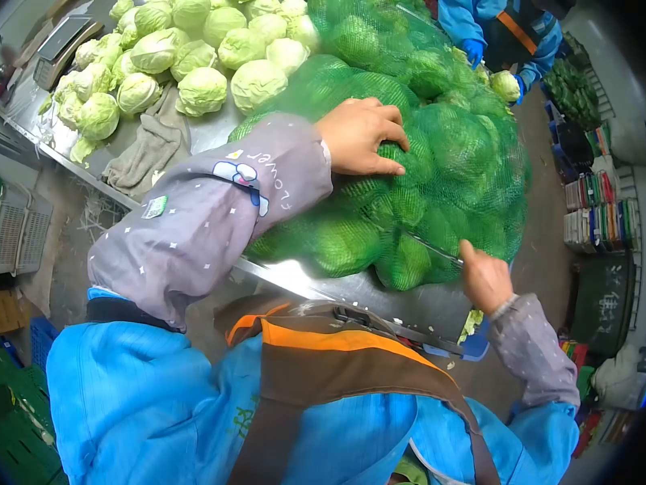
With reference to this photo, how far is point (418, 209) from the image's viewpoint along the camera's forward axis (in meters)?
0.466

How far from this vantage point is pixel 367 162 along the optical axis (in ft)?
0.806

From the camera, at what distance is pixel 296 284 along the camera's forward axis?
1.612 ft

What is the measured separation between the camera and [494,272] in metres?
0.300

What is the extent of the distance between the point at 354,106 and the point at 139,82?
1.651 ft

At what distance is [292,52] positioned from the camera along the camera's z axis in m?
0.447

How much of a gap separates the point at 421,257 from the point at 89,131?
79.3cm

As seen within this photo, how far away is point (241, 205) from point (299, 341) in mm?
139

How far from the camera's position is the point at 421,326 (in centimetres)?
56.8

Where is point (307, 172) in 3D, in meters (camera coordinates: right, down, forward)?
(-0.011, -0.053, 0.185)

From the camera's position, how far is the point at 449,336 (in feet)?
1.912

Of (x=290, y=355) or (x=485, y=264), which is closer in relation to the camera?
(x=290, y=355)

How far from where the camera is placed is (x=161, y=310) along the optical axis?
0.127 metres

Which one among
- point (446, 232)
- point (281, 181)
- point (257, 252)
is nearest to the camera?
point (281, 181)

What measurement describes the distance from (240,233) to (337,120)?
0.496 ft

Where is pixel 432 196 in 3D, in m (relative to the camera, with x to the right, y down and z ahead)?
(0.227, -0.093, 0.470)

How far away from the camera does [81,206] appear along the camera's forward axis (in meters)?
0.998

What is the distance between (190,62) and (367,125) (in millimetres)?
477

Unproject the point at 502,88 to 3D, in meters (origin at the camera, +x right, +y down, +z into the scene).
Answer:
(0.728, -0.594, 0.644)

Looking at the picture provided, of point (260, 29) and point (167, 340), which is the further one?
point (260, 29)

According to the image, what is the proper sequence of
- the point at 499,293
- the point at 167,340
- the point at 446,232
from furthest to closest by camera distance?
the point at 446,232
the point at 499,293
the point at 167,340

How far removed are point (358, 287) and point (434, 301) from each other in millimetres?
221

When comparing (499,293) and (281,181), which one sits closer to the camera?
(281,181)
